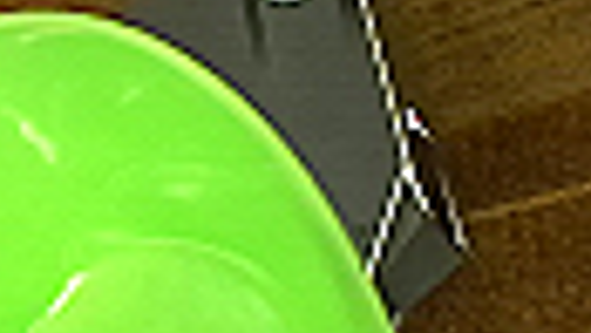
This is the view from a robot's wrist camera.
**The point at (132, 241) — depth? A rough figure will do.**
19 centimetres.

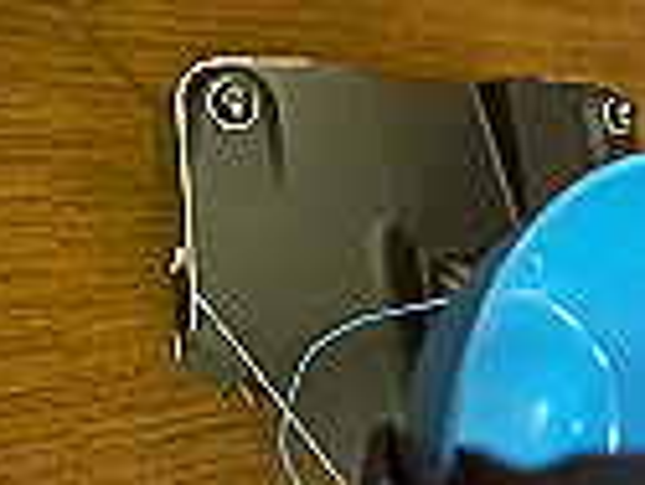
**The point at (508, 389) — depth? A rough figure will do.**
17 centimetres.

